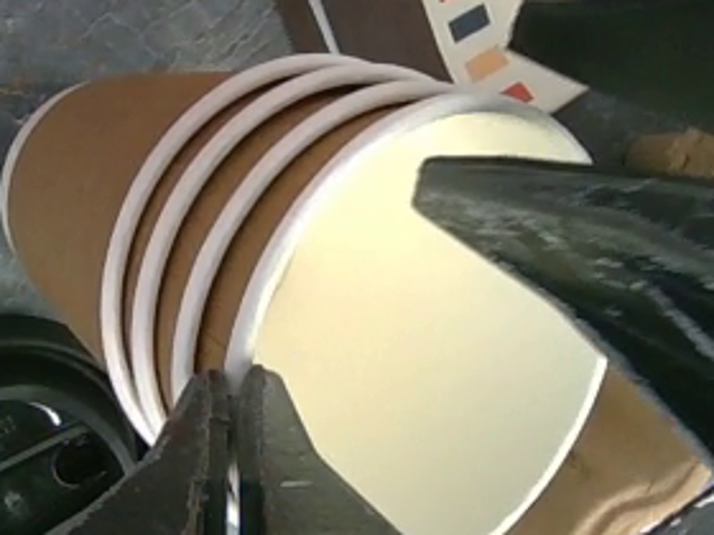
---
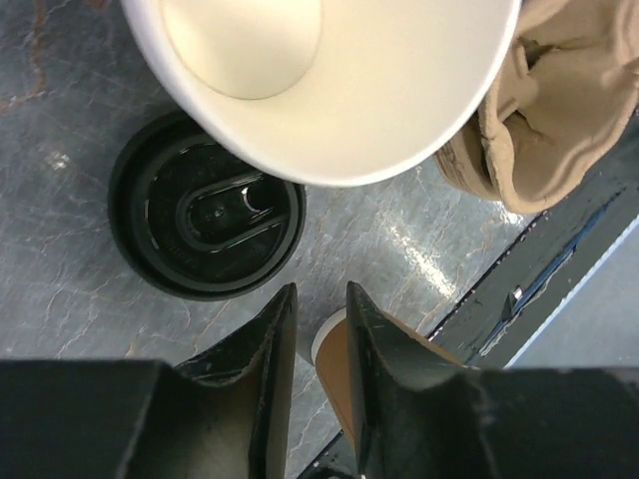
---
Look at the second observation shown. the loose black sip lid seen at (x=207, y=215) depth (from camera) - 17.7 cm
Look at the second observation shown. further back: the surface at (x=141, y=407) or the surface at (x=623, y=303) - the surface at (x=623, y=303)
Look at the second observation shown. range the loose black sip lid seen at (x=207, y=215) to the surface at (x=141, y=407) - 15.0 cm
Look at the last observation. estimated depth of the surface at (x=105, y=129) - 16.7 cm
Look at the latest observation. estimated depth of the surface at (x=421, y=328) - 31.2 cm
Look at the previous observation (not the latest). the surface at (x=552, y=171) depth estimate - 14.4 cm
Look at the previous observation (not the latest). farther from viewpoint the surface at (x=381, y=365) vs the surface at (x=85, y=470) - the surface at (x=85, y=470)
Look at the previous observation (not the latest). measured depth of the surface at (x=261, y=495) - 9.4 cm
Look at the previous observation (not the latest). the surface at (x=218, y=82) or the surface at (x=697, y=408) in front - the surface at (x=697, y=408)
